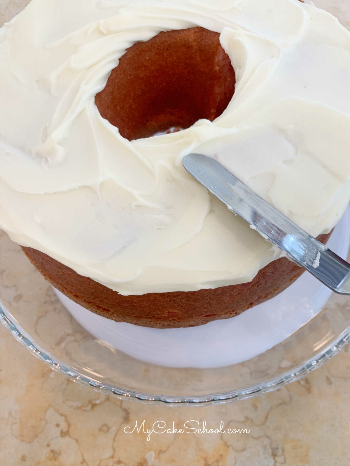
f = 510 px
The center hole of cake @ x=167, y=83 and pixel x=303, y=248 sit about 6.3 inches from each other.
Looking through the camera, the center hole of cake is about 13.6 inches away.
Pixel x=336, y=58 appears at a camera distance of 11.7 inches.
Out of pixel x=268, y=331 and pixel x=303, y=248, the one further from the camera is pixel x=268, y=331.
